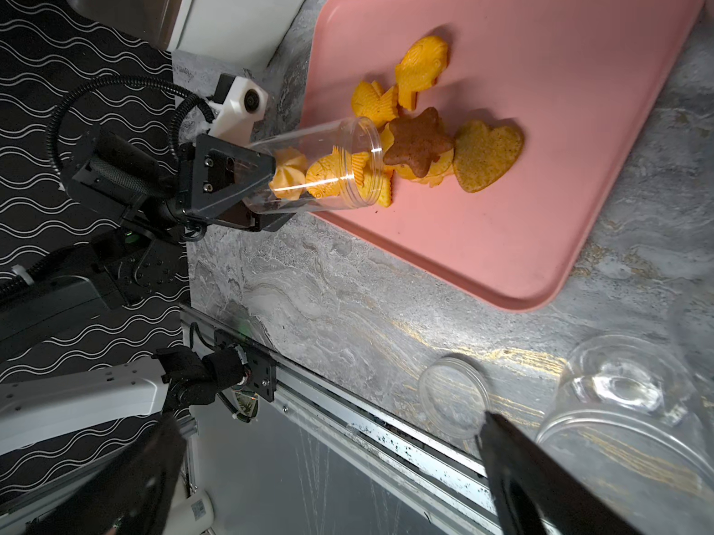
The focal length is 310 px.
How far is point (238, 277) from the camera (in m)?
0.557
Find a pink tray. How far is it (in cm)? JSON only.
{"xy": [562, 62], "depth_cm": 20.8}
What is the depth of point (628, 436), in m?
0.208
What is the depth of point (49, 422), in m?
0.338
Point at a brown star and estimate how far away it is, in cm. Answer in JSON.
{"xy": [422, 139], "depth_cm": 24.0}
